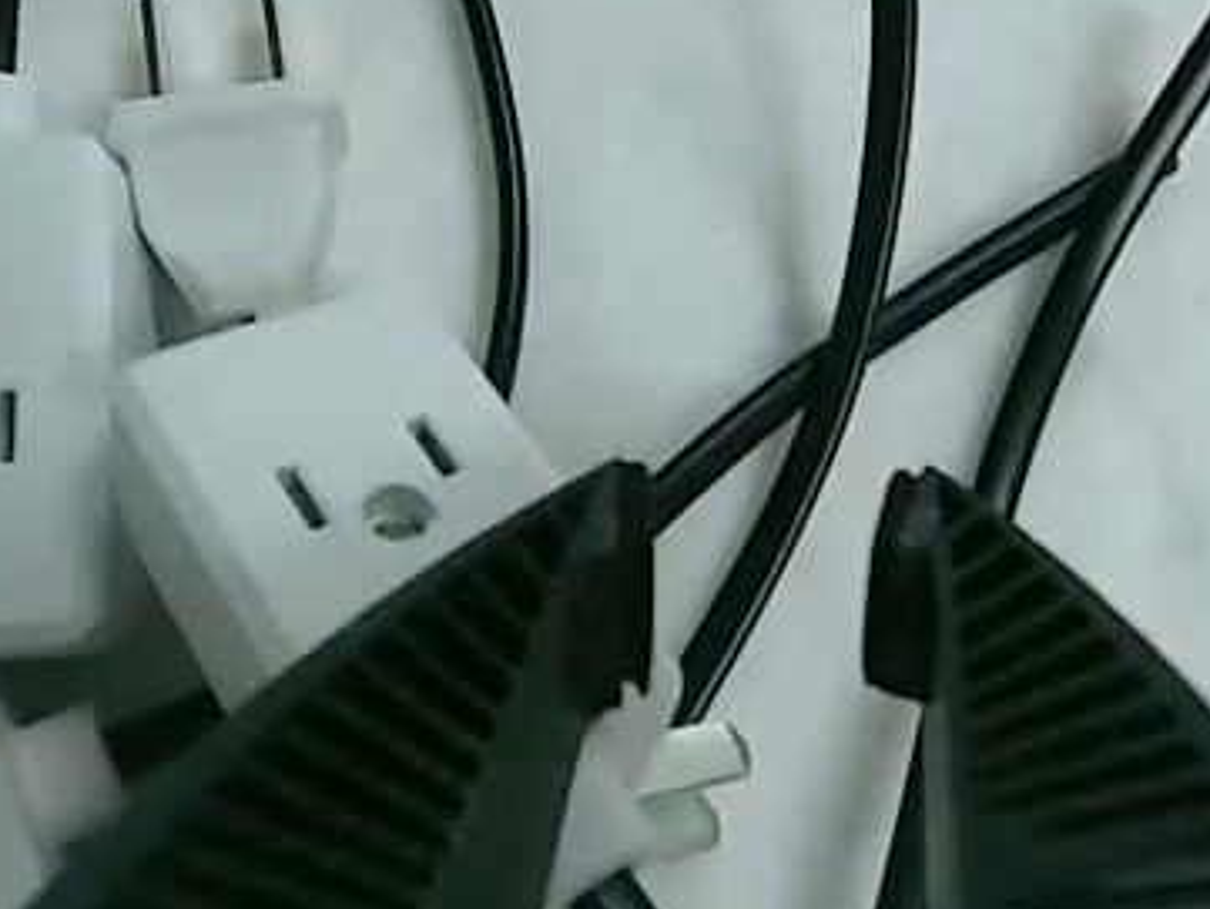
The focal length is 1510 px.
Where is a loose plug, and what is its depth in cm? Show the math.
Pixel: (236, 192)
Edges: (132, 183), (339, 105)
Span in pixels = √((339 - 132)² + (183 - 105)²) = 221 px
Actual span ≈ 2.2 cm
Depth = focal length × actual span / span in pixels = 1510 × 2.2 / 221 = 15.0 cm
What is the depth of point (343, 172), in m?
0.166
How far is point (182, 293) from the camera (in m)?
0.154
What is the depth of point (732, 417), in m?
0.160
